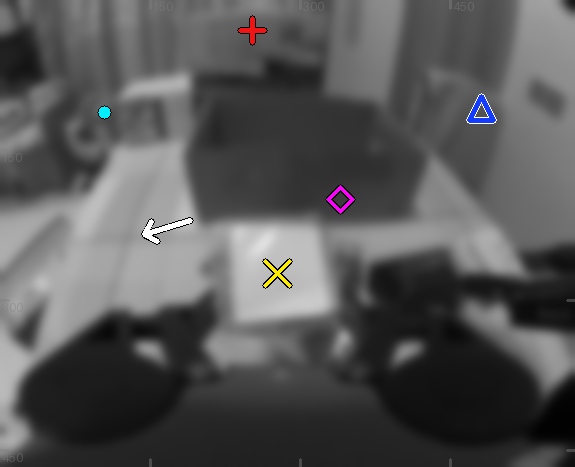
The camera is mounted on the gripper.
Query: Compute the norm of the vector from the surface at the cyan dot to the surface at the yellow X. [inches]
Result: 43.6
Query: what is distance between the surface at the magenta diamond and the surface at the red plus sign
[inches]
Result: 14.0
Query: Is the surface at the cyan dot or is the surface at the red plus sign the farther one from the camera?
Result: surface at the cyan dot
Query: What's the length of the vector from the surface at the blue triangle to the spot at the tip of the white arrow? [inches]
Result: 40.8
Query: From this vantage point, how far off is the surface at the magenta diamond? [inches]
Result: 14.4
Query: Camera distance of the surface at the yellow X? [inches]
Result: 5.4
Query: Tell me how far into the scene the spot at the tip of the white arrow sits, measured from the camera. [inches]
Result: 14.5
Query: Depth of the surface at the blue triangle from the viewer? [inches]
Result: 26.1
